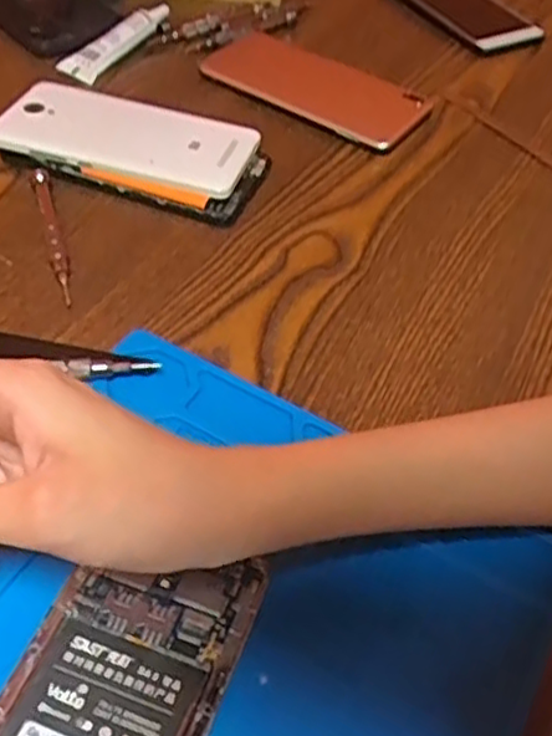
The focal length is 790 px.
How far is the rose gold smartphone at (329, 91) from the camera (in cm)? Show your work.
Opposite edges: (224, 46), (412, 129)
True size across the line of sight ≈ 14.2 cm
Apparent size = √((412 − 224)² + (129 − 46)²) = 206 px
Distance = focal length × true size ÷ apparent size = 790 × 14.2 ÷ 206 = 54.5 cm
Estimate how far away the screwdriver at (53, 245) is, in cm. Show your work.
Opposite edges: (37, 168), (70, 306)
True size across the line of sight ≈ 7.7 cm
Apparent size = √((70 − 37)² + (306 − 168)²) = 142 px
Distance = focal length × true size ÷ apparent size = 790 × 7.7 ÷ 142 = 42.8 cm
